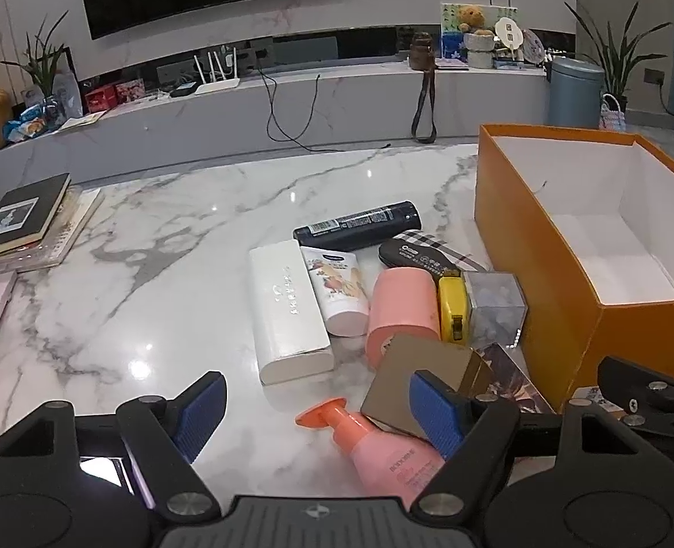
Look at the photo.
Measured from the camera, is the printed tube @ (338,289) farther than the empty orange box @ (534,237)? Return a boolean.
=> True
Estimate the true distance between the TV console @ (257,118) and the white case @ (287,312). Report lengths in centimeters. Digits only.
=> 160.0
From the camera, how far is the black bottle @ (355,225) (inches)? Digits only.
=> 17.6
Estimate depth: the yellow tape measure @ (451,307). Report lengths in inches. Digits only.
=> 12.0
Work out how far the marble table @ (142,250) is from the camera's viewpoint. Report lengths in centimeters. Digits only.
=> 50.1
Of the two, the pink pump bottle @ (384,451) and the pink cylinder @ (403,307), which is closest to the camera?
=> pink pump bottle
